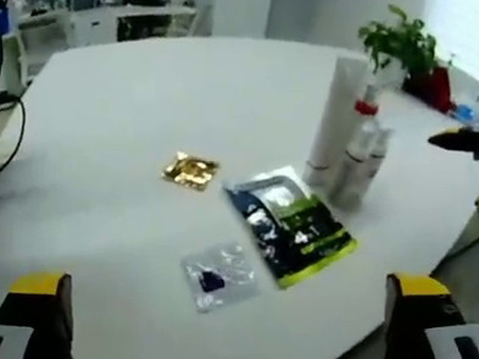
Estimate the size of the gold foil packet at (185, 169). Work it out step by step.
Real span: about 6.6 cm
Opposite edges: (170, 164), (212, 178)
Span in the image = sqrt((212 - 170)^2 + (178 - 164)^2) = 44 px
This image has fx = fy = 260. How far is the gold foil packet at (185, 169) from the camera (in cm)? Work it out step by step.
Depth = focal length * real span / span in the image = 260 * 6.6 / 44 = 39.0 cm
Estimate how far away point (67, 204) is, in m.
0.286
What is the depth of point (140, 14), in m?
2.048
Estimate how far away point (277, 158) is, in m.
0.415
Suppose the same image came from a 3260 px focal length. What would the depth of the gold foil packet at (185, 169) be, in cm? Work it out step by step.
Depth = focal length * real span / span in the image = 3260 * 6.6 / 44 = 489.0 cm
